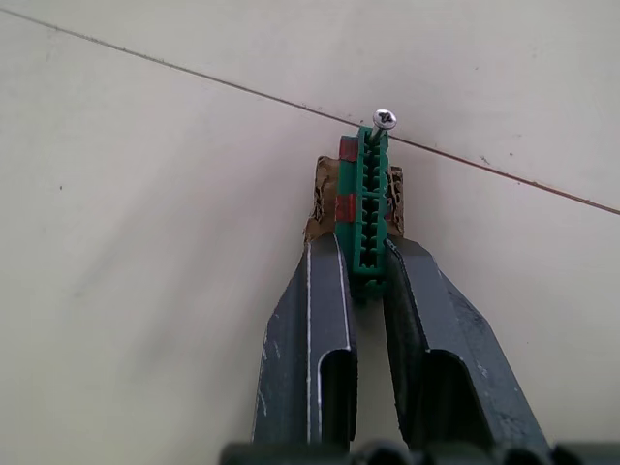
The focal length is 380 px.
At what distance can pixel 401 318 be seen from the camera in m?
0.071

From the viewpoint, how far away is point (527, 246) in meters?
0.109

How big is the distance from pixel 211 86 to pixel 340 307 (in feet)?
0.366

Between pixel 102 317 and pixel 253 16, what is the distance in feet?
0.423

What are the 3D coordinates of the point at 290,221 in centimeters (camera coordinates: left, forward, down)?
(0.6, 11.7, -0.2)

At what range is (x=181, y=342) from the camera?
0.099 metres

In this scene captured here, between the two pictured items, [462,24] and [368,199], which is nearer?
[368,199]

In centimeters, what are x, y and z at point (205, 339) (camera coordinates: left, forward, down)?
(2.7, 9.9, 2.9)

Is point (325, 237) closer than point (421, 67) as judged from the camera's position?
Yes

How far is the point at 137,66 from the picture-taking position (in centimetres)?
15.3

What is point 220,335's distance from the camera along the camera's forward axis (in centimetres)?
9.9

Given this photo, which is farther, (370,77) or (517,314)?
(370,77)

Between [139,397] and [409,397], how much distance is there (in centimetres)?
6.7

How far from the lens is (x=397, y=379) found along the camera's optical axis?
0.072 metres

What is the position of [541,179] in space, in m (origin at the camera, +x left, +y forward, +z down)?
(-0.073, 0.118, -0.016)

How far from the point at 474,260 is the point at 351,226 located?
4.0 cm

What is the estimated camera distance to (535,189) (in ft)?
0.384

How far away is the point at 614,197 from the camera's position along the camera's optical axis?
0.113 m

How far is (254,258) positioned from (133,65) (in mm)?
103

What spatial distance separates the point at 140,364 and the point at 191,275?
1.03 inches

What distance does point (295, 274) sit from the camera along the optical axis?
0.077 meters
